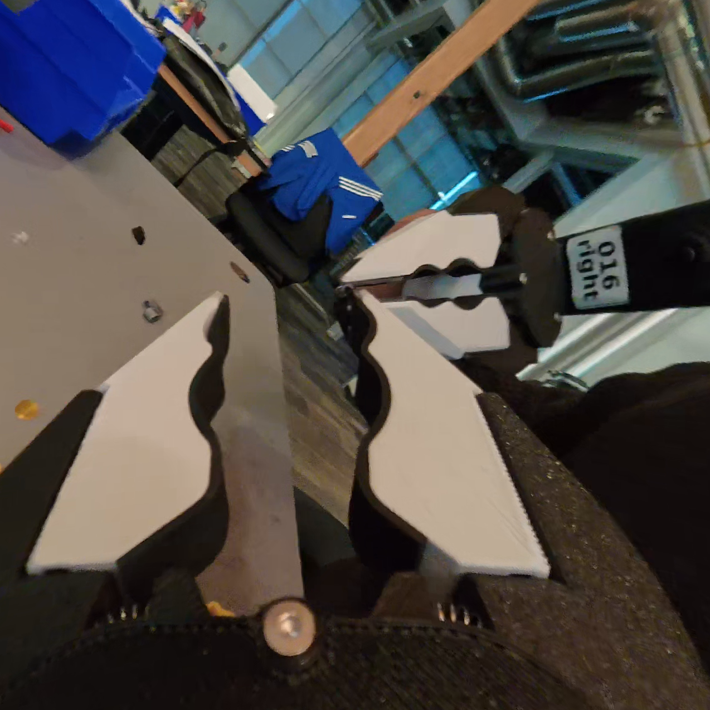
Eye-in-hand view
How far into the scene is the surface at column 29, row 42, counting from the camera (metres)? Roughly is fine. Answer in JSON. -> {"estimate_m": 0.27}
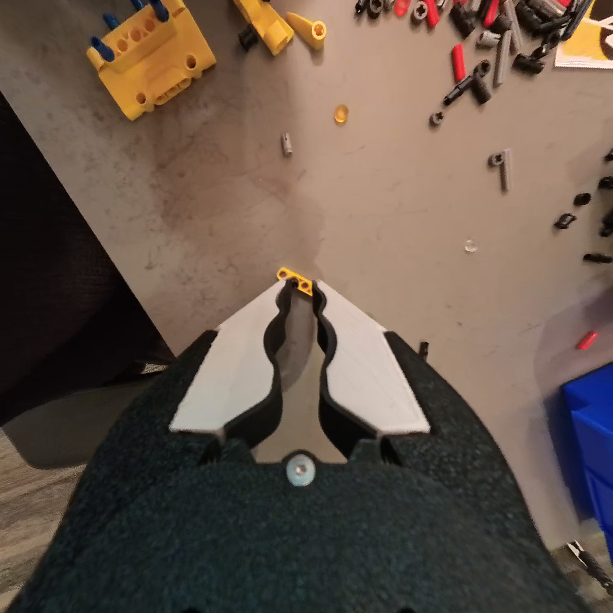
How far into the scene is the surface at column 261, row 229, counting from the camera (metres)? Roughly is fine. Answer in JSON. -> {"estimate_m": 0.17}
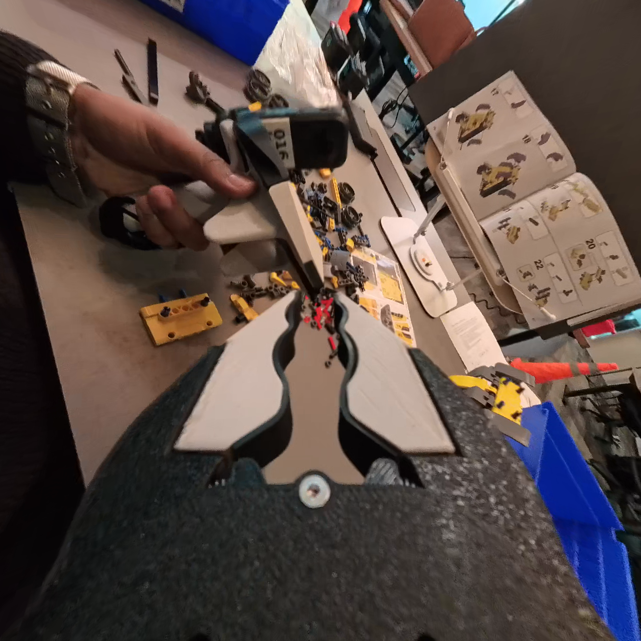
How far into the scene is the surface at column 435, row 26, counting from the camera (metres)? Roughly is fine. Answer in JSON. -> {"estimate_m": 1.74}
